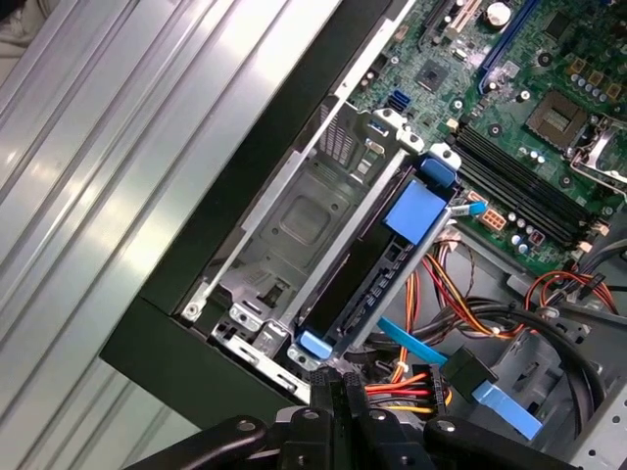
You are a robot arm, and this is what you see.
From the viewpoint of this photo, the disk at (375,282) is 197 mm away.
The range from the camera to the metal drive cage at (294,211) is 347 mm.
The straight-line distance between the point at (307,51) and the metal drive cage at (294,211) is 181 mm.
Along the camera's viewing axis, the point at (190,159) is 353 mm out.
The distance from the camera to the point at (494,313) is 296 mm.
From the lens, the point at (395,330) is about 237 mm away.
